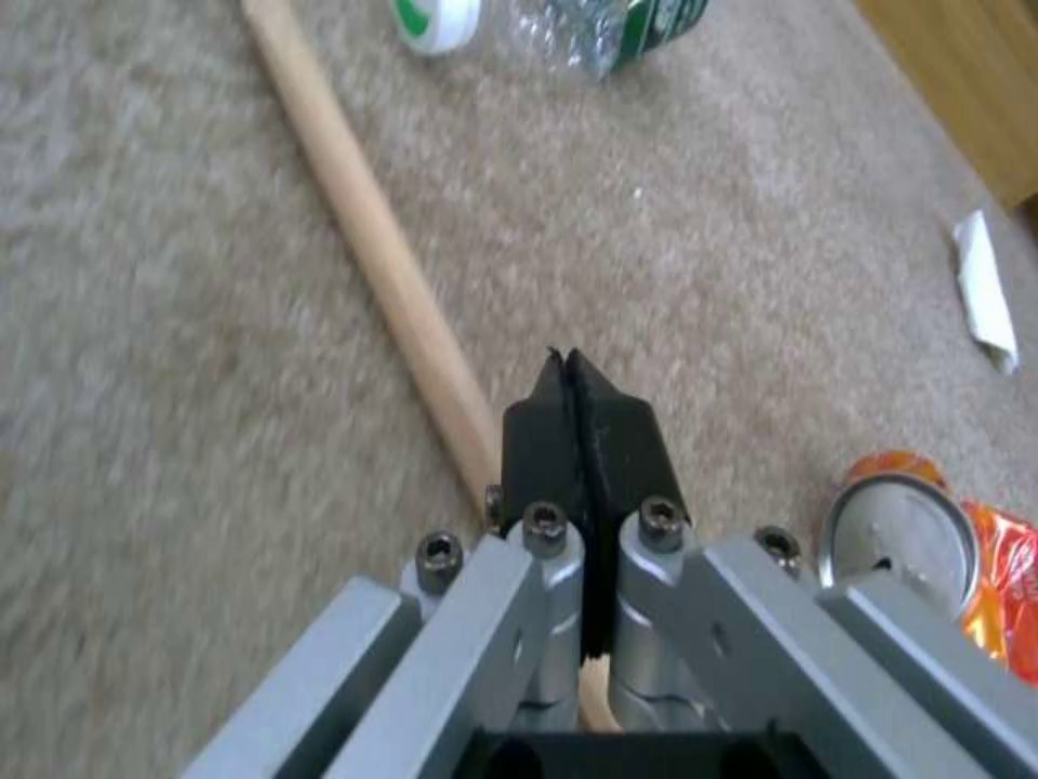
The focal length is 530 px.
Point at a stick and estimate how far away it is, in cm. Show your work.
Pixel: (368, 239)
Opposite edges: (355, 261), (405, 237)
Size in the image = sqrt((405 - 355)**2 + (261 - 237)**2) = 55 px
True size ~ 1.6 cm
Distance = focal length * true size / size in the image = 530 * 1.6 / 55 = 15.4 cm
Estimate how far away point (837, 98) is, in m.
0.441
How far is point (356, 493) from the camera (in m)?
0.137
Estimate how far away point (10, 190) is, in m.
0.117
